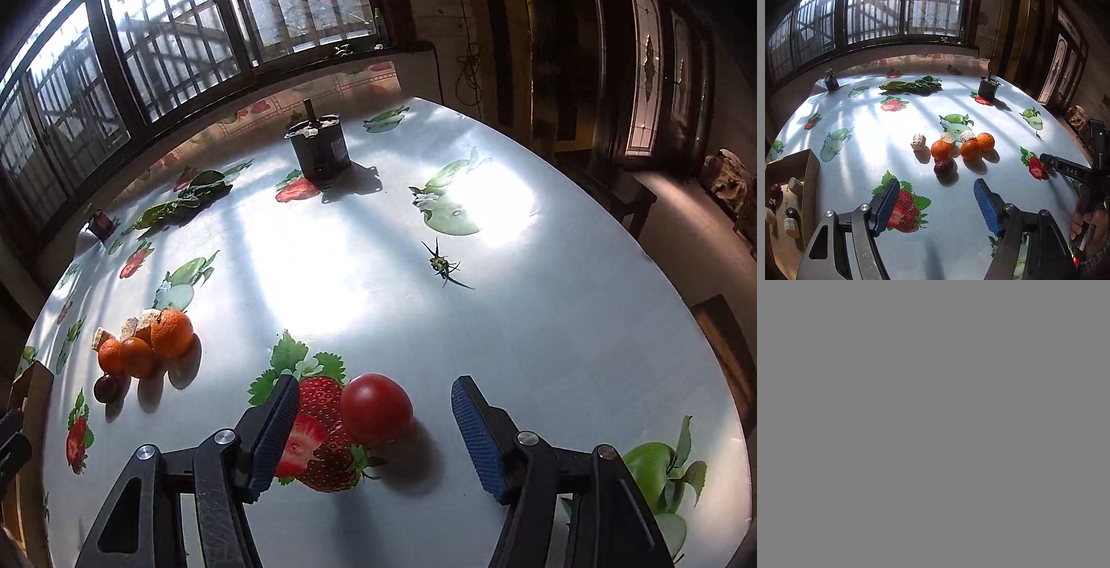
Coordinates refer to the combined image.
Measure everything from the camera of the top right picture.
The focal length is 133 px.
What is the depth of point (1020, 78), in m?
1.023
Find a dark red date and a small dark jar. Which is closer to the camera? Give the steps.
Dark red date: at (943, 167), depth ≈ 18.2 cm
Small dark jar: at (831, 82), depth ≈ 38.0 cm
Comparison: 18.2 < 38.0
Closer: dark red date
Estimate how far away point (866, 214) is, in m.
0.069
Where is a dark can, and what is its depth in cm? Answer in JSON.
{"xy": [987, 88], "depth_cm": 35.9}
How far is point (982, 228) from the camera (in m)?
0.140
